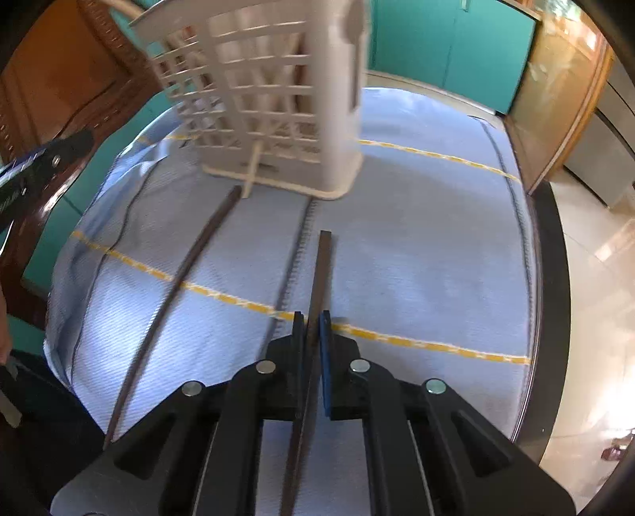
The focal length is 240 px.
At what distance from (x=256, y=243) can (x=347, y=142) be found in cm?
8.7

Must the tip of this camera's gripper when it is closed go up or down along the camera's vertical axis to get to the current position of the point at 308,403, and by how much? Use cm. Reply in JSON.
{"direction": "down", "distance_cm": 3.8}

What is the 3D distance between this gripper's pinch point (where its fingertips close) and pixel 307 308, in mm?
10

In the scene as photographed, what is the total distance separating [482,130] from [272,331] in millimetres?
282

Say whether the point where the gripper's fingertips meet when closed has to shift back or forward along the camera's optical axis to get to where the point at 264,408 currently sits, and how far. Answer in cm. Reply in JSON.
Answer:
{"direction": "back", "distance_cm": 6.5}

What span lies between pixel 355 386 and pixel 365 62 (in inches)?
6.72

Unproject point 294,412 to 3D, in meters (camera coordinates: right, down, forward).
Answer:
(-0.006, 0.048, 0.064)

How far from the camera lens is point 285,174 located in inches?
6.52

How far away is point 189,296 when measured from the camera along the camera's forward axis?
0.14 metres

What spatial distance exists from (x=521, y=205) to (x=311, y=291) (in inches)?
7.51

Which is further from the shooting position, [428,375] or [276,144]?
[276,144]

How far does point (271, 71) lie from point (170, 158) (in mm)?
165

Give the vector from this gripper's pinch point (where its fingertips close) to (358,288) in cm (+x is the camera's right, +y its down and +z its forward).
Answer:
(2.4, -1.9, 0.6)

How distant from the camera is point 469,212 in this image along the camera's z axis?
15.2 centimetres

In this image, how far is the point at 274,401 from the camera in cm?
6.6

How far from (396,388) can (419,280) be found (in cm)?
8.5

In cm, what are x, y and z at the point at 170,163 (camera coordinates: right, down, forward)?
(-14.2, -9.4, 19.9)

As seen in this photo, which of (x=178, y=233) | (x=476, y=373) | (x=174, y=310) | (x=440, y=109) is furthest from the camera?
(x=440, y=109)

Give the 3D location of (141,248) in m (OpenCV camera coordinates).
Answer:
(-0.136, -0.007, 0.158)

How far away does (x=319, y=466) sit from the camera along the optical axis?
9.2cm

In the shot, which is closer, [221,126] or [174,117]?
[221,126]

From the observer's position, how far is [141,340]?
0.411 feet

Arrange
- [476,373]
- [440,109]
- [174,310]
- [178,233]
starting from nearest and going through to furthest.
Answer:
1. [476,373]
2. [174,310]
3. [178,233]
4. [440,109]

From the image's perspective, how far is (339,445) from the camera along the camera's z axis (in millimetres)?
98

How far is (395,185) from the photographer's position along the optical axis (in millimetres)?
168

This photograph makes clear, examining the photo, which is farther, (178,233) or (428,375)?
(178,233)

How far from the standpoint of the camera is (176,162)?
0.652ft
